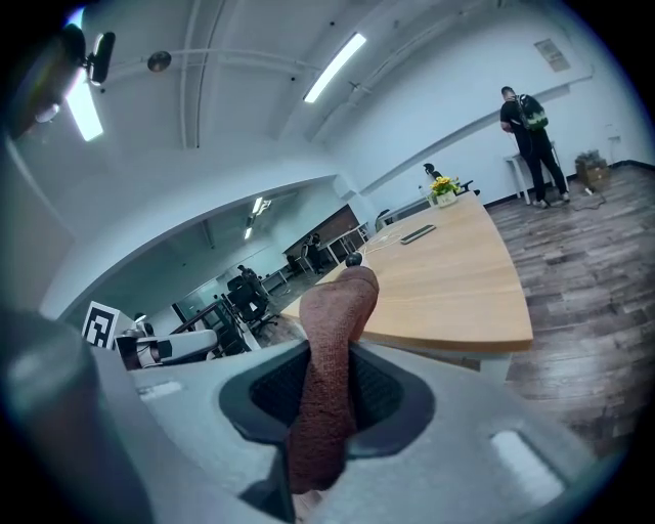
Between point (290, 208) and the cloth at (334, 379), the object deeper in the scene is point (290, 208).
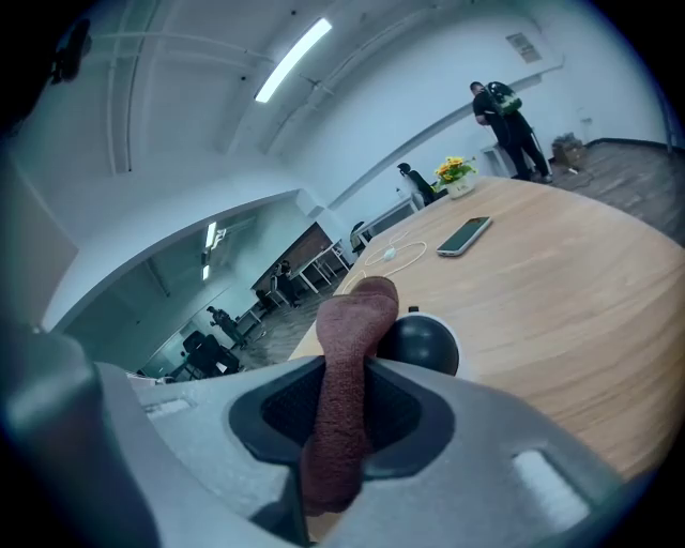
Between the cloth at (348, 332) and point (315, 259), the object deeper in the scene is point (315, 259).
